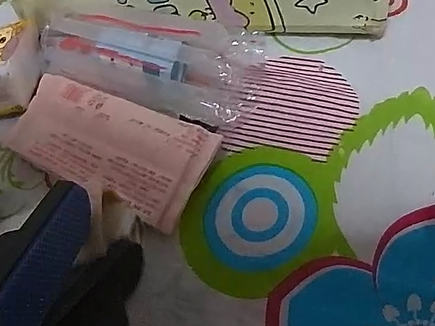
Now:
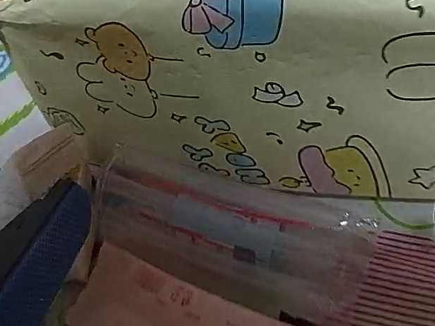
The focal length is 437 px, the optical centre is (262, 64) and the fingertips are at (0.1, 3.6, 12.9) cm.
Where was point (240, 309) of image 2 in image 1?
[143, 109]
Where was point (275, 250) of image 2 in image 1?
[176, 62]
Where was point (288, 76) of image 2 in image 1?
out of view
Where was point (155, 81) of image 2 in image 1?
out of view
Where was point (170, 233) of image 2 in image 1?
[94, 57]
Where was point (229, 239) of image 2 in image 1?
[140, 55]
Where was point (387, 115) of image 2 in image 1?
out of view
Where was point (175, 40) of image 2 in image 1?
out of view
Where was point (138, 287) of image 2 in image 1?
[64, 99]
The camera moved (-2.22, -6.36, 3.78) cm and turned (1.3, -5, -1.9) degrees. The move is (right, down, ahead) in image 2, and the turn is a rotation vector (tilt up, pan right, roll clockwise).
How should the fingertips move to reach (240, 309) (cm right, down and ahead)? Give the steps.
Same point in image 1: (143, 109)
Lens distortion: too large to triangulate
Estimated depth ~ 12.7 cm
Right of the camera ~ -0.7 cm
Down from the camera ~ 8.0 cm
Offset = (right, down, depth) - fingertips = (-0.7, 8.0, 12.7) - (0.1, 3.6, 12.9) = (-0.8, 4.4, -0.2) cm
Between the fingers? no
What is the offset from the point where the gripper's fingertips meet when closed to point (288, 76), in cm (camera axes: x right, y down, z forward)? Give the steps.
Same point in image 1: out of view, so can't triangulate
Estimated depth ~ 12.8 cm
Right of the camera = (x - centre x) * depth / focal length = (288 - 262) * 12.8 / 437 = 0.8 cm
Down from the camera = (y - centre y) * depth / focal length = (76 - 64) * 12.8 / 437 = 0.4 cm
Offset = (right, down, depth) - fingertips = (0.8, 0.4, 12.8) - (0.1, 3.6, 12.9) = (0.7, -3.2, -0.1) cm
Between the fingers? no
